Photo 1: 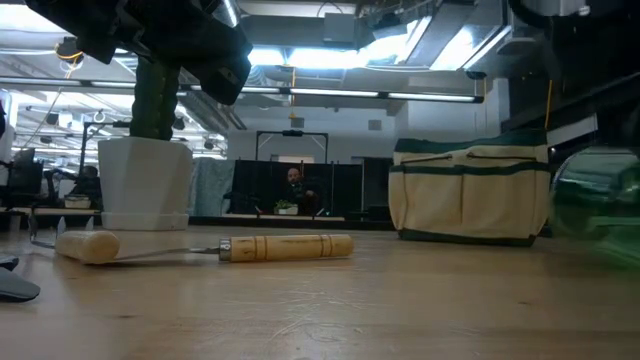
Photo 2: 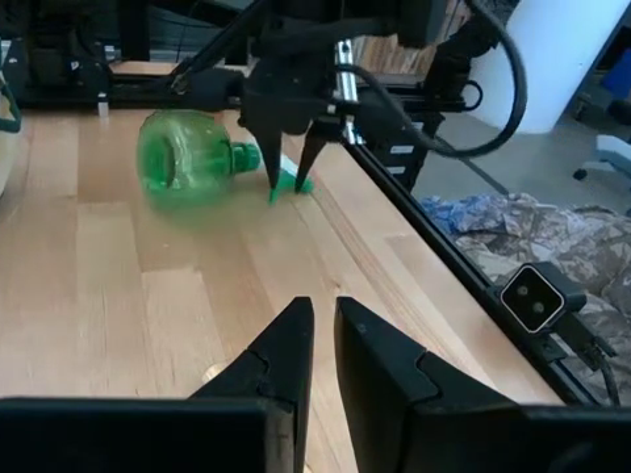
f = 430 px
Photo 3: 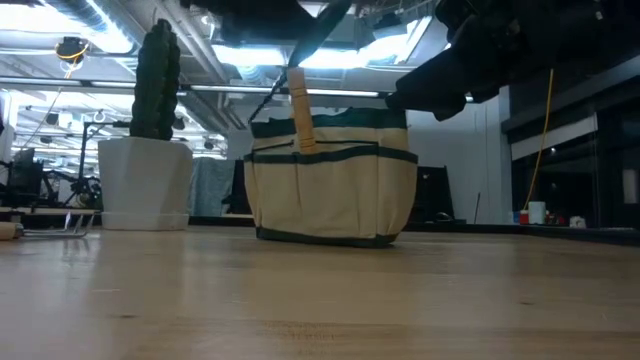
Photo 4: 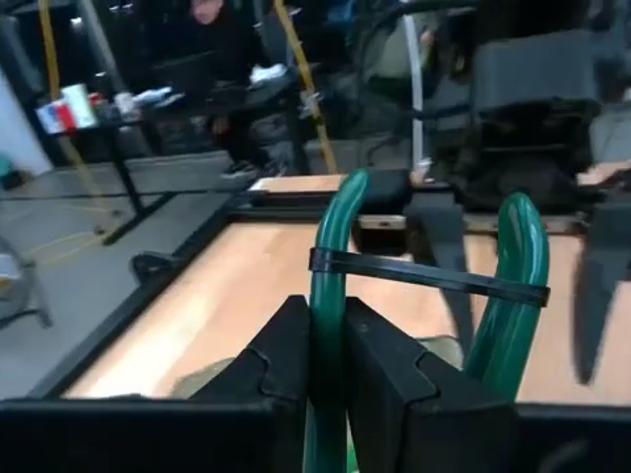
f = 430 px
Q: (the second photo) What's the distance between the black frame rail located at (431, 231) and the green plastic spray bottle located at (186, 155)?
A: 0.265 m
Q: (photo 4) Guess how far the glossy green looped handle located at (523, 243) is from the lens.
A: 0.110 m
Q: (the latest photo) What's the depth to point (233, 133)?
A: 3.183 m
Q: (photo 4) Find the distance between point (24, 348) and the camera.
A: 1.921 m
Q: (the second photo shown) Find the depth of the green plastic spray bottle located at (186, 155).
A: 0.366 m
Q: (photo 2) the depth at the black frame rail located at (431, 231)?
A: 0.466 m
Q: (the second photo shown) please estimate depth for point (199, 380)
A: 0.275 m
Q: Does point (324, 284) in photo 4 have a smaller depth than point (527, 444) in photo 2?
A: no
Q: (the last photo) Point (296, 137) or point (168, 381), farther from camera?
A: point (296, 137)
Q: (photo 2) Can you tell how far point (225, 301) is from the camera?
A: 0.333 m
